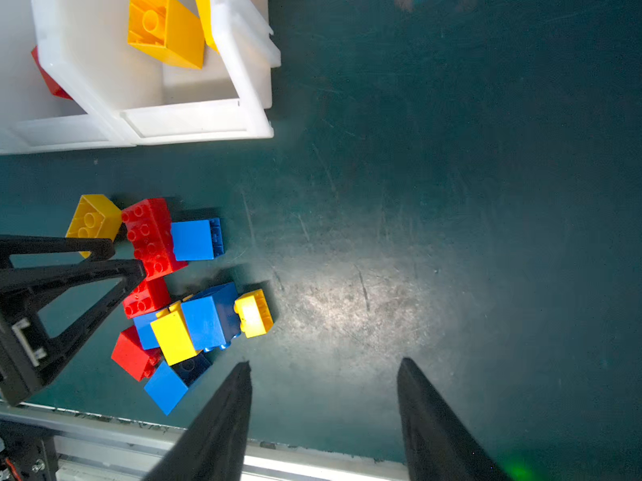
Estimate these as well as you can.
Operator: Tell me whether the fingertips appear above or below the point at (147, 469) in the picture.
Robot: Above
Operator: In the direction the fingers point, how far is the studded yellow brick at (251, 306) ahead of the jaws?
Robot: 11.0 centimeters
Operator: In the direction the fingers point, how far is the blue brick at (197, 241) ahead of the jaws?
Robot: 13.9 centimeters
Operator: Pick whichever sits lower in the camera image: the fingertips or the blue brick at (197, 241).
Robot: The fingertips
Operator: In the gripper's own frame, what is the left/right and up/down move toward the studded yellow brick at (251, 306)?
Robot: Left by 5.3 centimeters, down by 7.0 centimeters
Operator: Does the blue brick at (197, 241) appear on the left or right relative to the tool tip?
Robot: Left
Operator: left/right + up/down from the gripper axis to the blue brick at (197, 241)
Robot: Left by 10.0 centimeters, down by 2.8 centimeters
